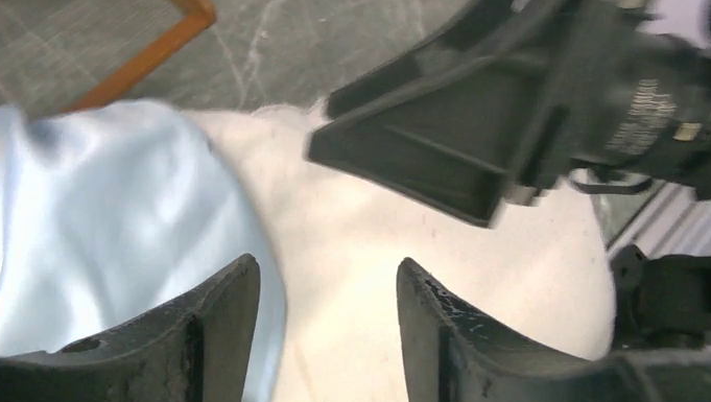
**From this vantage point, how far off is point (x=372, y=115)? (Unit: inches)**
6.8 inches

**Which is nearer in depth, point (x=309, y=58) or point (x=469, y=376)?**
point (x=469, y=376)

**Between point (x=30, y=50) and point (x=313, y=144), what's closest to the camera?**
point (x=313, y=144)

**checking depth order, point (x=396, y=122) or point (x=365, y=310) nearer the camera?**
point (x=396, y=122)

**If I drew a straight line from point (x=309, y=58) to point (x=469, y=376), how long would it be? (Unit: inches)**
20.0 inches

